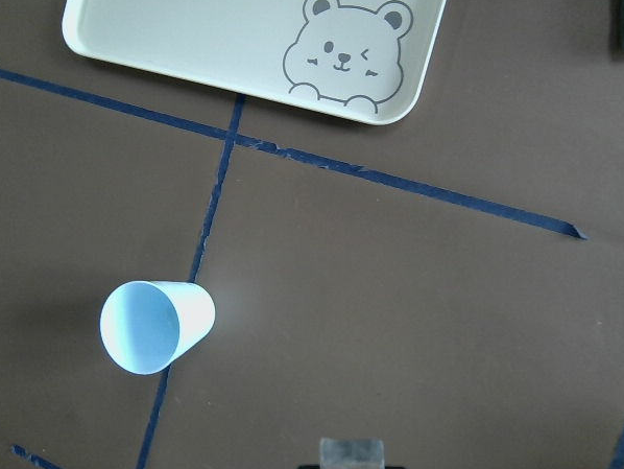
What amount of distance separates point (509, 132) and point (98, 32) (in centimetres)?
39.3

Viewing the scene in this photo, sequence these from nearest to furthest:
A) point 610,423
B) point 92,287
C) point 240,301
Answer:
point 610,423, point 240,301, point 92,287

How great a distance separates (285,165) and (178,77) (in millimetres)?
126

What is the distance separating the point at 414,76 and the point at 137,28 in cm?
27.0

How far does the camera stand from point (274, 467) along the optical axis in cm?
42.2

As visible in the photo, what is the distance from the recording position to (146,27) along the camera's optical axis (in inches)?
18.08

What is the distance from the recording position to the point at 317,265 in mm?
413

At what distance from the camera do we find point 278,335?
422mm

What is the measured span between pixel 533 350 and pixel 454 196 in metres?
0.132

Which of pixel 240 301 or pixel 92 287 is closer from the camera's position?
pixel 240 301

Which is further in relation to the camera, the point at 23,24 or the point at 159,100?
the point at 23,24

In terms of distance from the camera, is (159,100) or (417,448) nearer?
(417,448)

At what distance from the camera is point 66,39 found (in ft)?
1.518

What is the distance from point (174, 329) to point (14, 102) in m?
0.313

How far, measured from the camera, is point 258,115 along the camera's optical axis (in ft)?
1.409

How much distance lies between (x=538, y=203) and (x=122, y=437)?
1.400ft

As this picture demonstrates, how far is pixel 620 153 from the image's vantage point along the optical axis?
1.160ft

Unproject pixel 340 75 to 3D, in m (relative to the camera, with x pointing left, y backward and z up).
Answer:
(-0.024, -0.408, 0.134)

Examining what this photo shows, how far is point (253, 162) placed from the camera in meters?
0.430

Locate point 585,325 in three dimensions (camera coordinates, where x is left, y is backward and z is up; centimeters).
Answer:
(-20.4, -35.9, -6.8)

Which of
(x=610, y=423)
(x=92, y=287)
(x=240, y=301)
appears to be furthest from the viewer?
(x=92, y=287)

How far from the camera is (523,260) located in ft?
1.216

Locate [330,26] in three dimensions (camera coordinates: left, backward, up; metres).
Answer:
(-0.016, -0.411, 0.177)
